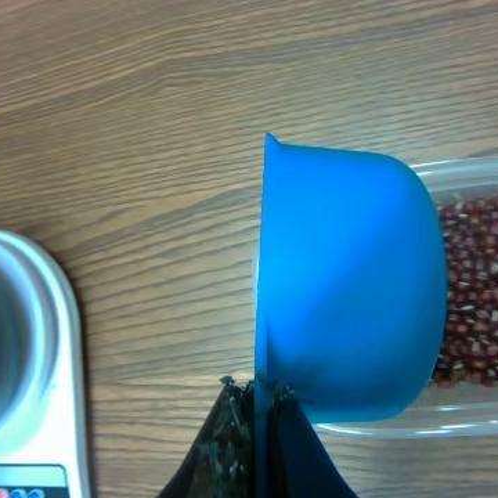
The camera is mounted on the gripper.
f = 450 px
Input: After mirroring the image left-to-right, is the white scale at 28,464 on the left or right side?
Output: right
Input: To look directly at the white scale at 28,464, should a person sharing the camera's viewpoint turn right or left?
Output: left
